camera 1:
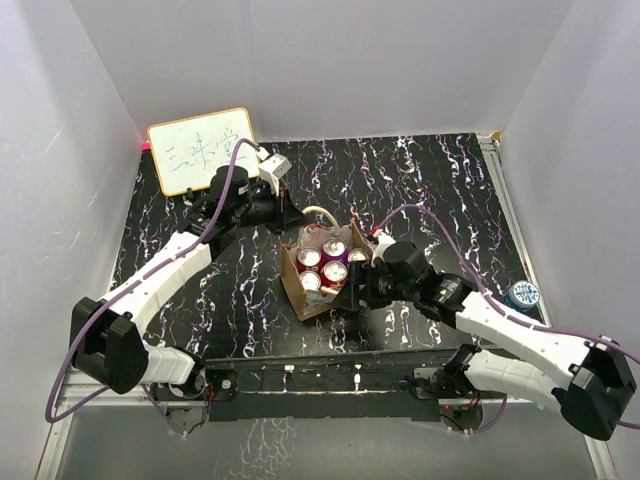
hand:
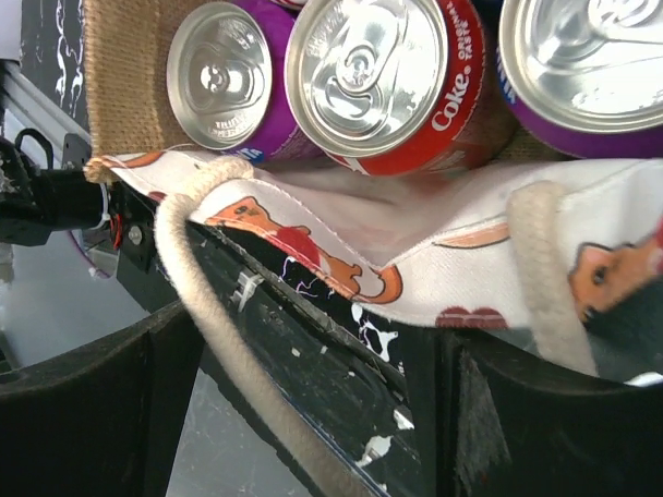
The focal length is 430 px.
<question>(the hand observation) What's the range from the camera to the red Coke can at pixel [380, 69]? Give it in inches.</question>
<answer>About 4.8 inches from the camera.</answer>
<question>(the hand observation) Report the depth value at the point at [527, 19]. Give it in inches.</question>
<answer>It's about 3.8 inches away.</answer>
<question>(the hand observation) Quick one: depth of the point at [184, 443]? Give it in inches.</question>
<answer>About 17.2 inches.</answer>
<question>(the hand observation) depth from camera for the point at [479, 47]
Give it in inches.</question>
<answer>Somewhere near 4.5 inches.</answer>
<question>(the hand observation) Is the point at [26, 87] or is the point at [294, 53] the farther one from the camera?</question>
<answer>the point at [26, 87]</answer>
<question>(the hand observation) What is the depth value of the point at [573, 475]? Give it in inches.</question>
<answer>Approximately 2.2 inches.</answer>
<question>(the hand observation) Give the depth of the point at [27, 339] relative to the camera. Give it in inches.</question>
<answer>It's 26.7 inches away.</answer>
